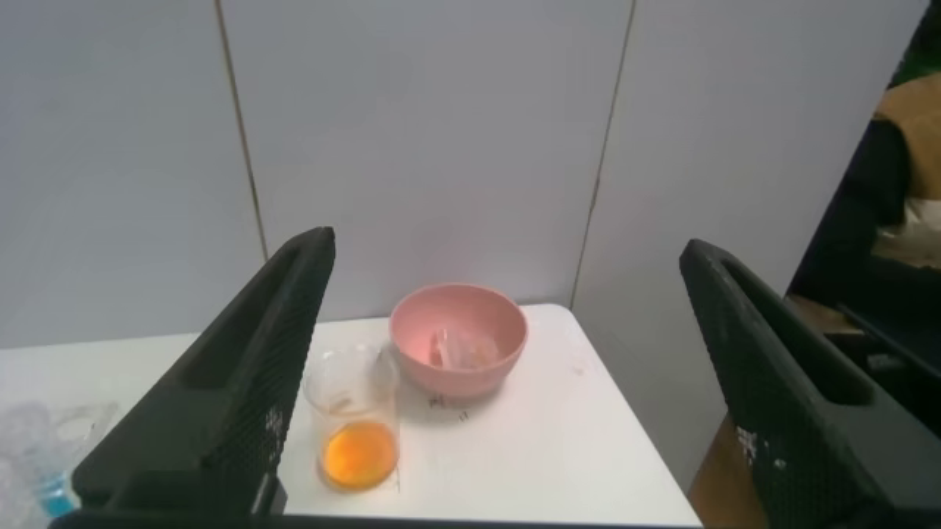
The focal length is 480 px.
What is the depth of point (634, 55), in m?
0.514
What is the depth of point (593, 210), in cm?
61.2
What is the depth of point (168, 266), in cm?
52.6
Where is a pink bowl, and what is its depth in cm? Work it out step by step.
Pixel: (468, 309)
Edges: (394, 340), (524, 340)
Size in pixels = 524 - 394 = 130 px
True size ≈ 14.0 cm
Distance = focal length · true size / size in pixels = 480 · 14.0 / 130 = 51.7 cm
